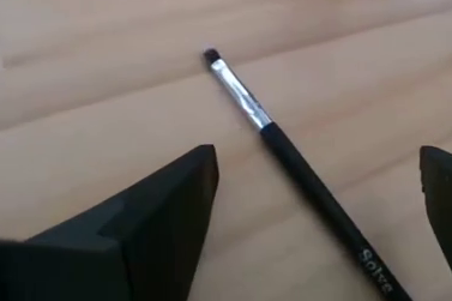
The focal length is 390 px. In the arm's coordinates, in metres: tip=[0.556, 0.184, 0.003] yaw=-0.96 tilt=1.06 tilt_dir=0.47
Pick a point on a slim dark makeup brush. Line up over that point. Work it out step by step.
Slim dark makeup brush: at (293, 161)
Spot straight below the gripper: (318, 167)
Offset right in the picture ≈ -0.007 m
Offset up in the picture ≈ 0.000 m
Picture right, in the arm's axes = (cos(yaw), sin(yaw)) = (cos(-0.96), sin(-0.96)) = (0.574, -0.819)
Picture up, in the arm's axes = (-sin(yaw), cos(yaw)) = (0.819, 0.574)
Move = offset right * picture right + offset up * picture up = -0.007 * (0.574, -0.819) + 0.000 * (0.819, 0.574) = (-0.004, 0.006) m
Target = tip + move = (0.556, 0.184) + (-0.004, 0.006) = (0.552, 0.190) m
Length of the move = sqrt((-0.004)^2 + 0.006^2) = 0.007 m
Lined up before moving (within 0.02 m)? 0.007 < 0.02, so yes
